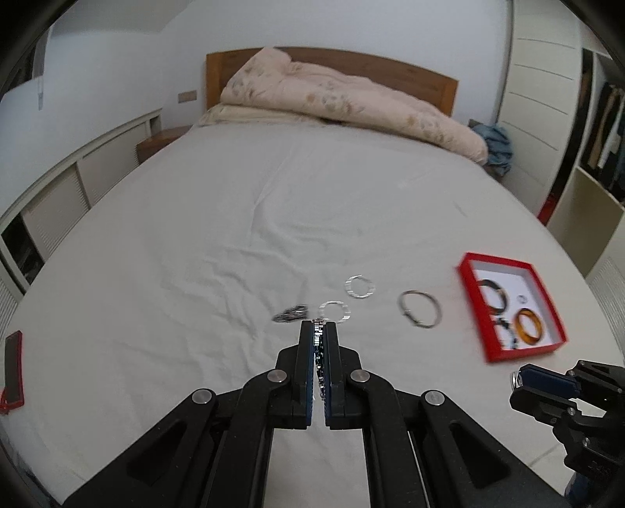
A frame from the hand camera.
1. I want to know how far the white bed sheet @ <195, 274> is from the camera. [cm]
33.7cm
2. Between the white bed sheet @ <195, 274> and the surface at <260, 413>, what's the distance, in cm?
32.7cm
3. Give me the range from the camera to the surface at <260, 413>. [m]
0.060m
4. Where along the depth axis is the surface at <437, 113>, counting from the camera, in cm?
113.4cm
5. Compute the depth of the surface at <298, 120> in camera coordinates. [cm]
112.7cm
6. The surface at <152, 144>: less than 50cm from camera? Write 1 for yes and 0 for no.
0
